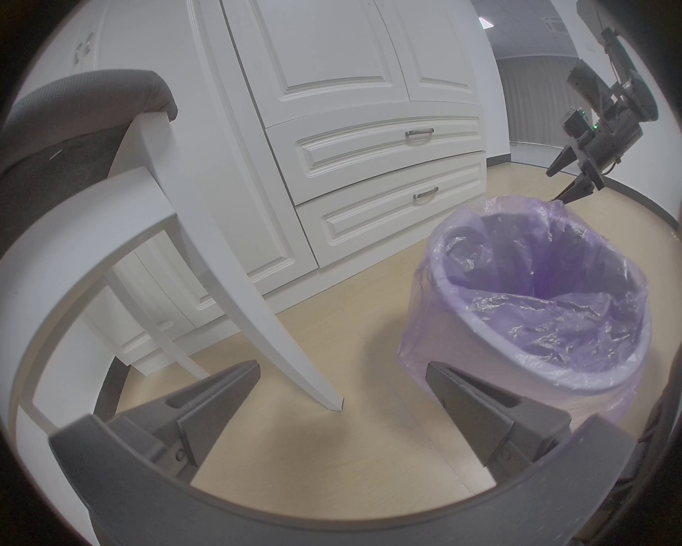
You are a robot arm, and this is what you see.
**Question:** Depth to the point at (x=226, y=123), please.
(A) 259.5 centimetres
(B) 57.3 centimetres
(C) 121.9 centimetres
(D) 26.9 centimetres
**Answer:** D

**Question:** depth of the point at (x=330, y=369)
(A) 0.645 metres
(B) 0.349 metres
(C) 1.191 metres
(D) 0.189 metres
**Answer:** B

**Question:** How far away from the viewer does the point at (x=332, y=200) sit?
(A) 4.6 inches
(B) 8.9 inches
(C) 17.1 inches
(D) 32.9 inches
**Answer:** C

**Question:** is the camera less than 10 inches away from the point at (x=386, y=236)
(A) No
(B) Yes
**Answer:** A

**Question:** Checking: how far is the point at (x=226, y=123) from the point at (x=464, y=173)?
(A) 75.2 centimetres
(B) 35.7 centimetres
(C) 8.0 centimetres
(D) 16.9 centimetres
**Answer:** A

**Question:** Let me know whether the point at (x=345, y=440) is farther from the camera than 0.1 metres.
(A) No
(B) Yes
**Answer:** B

